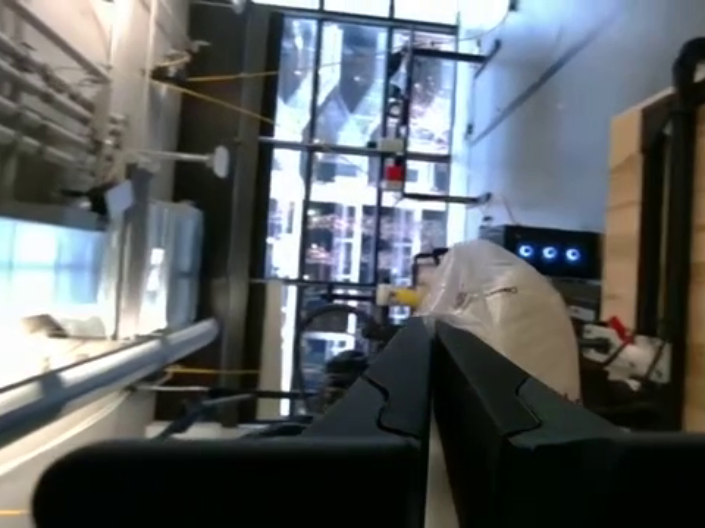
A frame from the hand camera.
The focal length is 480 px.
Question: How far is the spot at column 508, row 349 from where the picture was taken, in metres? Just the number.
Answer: 0.12

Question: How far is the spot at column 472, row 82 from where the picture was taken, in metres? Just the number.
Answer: 4.58

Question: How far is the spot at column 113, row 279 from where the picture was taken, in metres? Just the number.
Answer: 3.35

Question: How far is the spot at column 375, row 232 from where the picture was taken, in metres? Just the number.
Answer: 4.55

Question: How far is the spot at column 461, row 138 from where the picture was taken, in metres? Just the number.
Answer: 4.53

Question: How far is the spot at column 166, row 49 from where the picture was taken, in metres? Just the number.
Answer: 4.25

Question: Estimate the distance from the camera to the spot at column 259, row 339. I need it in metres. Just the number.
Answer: 4.53

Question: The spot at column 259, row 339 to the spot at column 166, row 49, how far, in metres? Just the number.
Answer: 2.68

